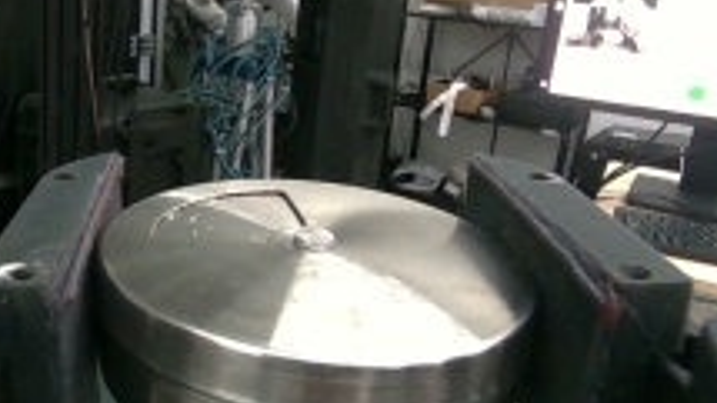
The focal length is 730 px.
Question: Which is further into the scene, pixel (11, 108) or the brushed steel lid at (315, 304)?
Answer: Pixel (11, 108)

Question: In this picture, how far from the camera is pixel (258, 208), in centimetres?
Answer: Approx. 9.6 centimetres

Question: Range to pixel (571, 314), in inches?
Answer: Approx. 3.2 inches

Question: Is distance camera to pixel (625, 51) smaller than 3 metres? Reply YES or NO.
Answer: YES

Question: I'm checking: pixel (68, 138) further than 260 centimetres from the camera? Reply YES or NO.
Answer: NO

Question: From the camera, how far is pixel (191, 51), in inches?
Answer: Approx. 99.7 inches

